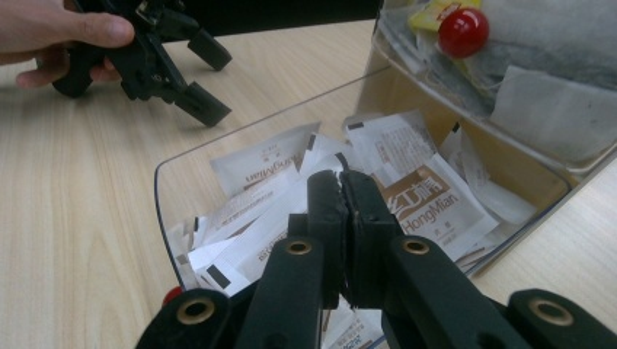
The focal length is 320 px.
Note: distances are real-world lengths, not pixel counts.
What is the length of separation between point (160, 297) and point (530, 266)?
0.234 meters

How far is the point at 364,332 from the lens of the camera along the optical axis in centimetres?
13.4

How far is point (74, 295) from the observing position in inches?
6.56

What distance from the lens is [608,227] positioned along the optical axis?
0.246 m

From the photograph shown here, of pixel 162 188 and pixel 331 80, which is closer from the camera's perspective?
pixel 162 188

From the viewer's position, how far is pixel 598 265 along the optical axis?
220 millimetres

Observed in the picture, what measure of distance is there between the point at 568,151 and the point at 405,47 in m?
0.081

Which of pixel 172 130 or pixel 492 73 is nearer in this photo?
pixel 492 73

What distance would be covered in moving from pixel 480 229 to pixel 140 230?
0.644 feet

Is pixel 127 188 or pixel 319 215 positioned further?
pixel 127 188

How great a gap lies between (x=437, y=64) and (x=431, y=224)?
75 millimetres

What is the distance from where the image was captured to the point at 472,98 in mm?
132

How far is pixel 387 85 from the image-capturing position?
20.8 centimetres

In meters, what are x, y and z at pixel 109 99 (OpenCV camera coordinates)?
(-0.175, -0.066, 0.278)

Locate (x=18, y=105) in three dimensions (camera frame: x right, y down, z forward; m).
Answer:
(-0.239, -0.057, 0.260)

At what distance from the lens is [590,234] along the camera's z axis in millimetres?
238

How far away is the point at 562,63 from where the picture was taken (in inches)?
4.10
